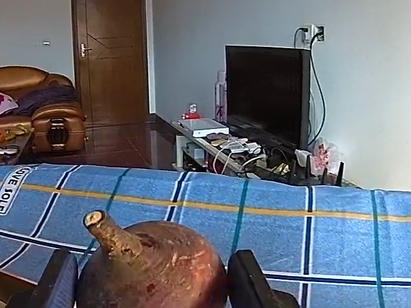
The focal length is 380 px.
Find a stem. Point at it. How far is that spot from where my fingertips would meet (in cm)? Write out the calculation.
Where the fingertips would meet: pixel (153, 264), depth ≈ 12.9 cm
Stem: pixel (118, 239), depth ≈ 10.5 cm
Ahead = object depth − fingertip depth = 10.5 − 12.9 = -2.4 cm
Right of the fingertips ≈ -1.0 cm
Down from the fingertips ≈ -1.4 cm
Straight-line distance = √(ahead² + right² + down²) = √((-2.4)² + (-1.0)² + (-1.4)²) = 3.0 cm
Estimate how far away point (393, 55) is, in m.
1.150
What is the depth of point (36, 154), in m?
2.964
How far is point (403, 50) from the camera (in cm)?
109.4
